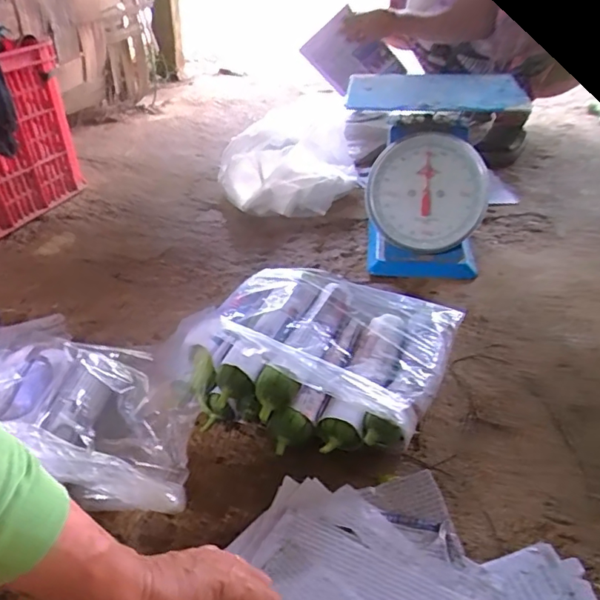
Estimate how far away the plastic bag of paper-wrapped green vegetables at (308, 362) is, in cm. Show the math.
Edges: (185, 338), (455, 336)
True size ≈ 36.1 cm
Size in pixels = √((455 − 185)² + (338 − 336)²) = 270 px
Focal length ≈ 530 px
Distance = focal length × true size / size in pixels = 530 × 36.1 / 270 = 70.9 cm
